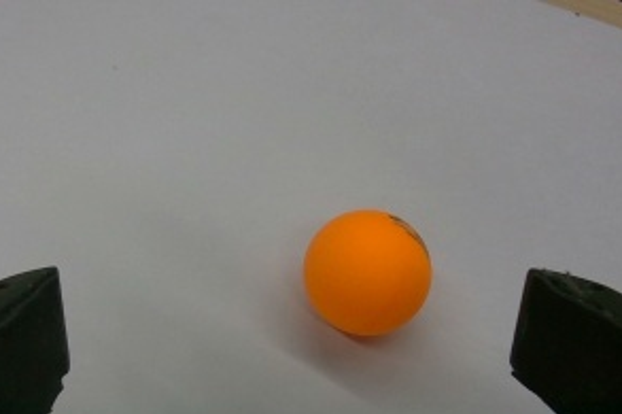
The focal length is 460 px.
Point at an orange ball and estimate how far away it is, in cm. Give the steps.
Location: (368, 274)
Edge pixels: (321, 228), (411, 318)
Size in the image = sqrt((411 - 321)^2 + (318 - 228)^2) = 127 px
Physical size ≈ 3.9 cm
Distance from the camera = focal length * physical size / size in the image = 460 * 3.9 / 127 = 14.1 cm
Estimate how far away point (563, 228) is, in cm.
19.4
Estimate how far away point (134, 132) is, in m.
0.21
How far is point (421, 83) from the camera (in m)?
0.24
